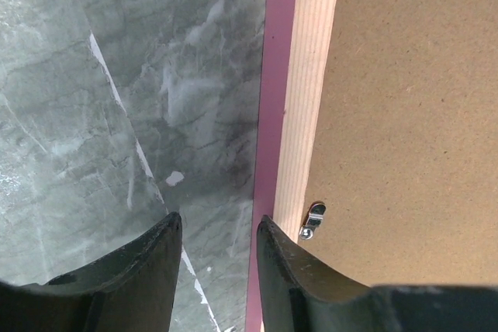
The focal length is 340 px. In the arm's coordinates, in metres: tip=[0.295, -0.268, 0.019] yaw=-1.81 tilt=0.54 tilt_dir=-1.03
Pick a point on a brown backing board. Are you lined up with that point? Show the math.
Brown backing board: at (435, 174)
Spot straight below the gripper: (211, 209)
Offset right in the picture ≈ 0.120 m
Offset up in the picture ≈ 0.005 m
Picture right, in the arm's axes = (cos(yaw), sin(yaw)) = (cos(-1.81), sin(-1.81)) = (-0.237, -0.972)
Picture up, in the arm's axes = (-sin(yaw), cos(yaw)) = (0.972, -0.237)
Move = offset right · picture right + offset up · picture up = 0.120 · (-0.237, -0.972) + 0.005 · (0.972, -0.237) = (-0.024, -0.118) m
Goal = tip + move = (0.295, -0.268) + (-0.024, -0.118) = (0.271, -0.386) m
Length of the move = √((-0.024)² + (-0.118)²) = 0.120 m
Lined up (within 0.02 m)? 0.120 ≥ 0.02, so no
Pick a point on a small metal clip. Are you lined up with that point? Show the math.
Small metal clip: at (316, 209)
Spot straight below the gripper: (211, 209)
Offset right in the picture ≈ 0.049 m
Offset up in the picture ≈ -0.004 m
Picture right, in the arm's axes = (cos(yaw), sin(yaw)) = (cos(-1.81), sin(-1.81)) = (-0.237, -0.972)
Picture up, in the arm's axes = (-sin(yaw), cos(yaw)) = (0.972, -0.237)
Move = offset right · picture right + offset up · picture up = 0.049 · (-0.237, -0.972) + (-0.004) · (0.972, -0.237) = (-0.016, -0.047) m
Goal = tip + move = (0.295, -0.268) + (-0.016, -0.047) = (0.279, -0.315) m
Length of the move = √((-0.016)² + (-0.047)²) = 0.050 m
Lined up (within 0.02 m)? 0.050 ≥ 0.02, so no
